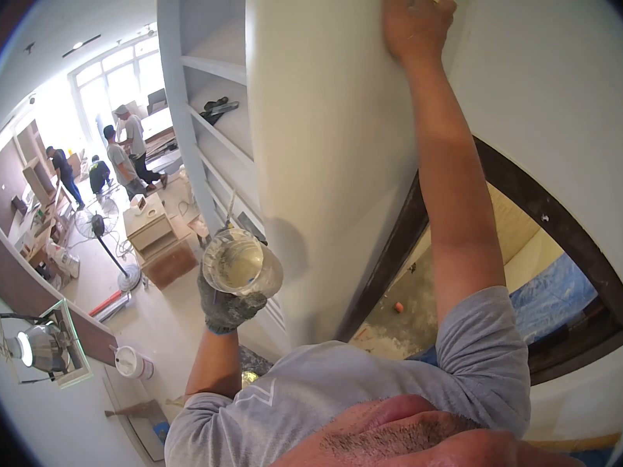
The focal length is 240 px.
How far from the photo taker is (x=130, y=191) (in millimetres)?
2272

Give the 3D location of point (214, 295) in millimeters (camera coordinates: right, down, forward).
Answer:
(-134, 84, 301)

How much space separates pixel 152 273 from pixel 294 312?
6.257 feet

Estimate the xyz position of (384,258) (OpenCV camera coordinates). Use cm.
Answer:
(26.8, 9.3, 84.5)

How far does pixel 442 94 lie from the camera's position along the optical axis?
0.212 m

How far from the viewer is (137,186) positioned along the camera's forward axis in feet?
7.257

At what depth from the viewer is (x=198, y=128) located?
3.645ft

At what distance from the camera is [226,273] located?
32.5 cm

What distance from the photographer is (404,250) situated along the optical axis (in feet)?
2.528

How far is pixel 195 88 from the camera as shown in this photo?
2.815 ft

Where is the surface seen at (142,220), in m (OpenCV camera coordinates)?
(-1.454, -0.116, 1.676)

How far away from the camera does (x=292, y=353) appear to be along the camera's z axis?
440 millimetres

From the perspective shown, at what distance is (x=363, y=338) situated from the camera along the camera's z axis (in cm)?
201.2
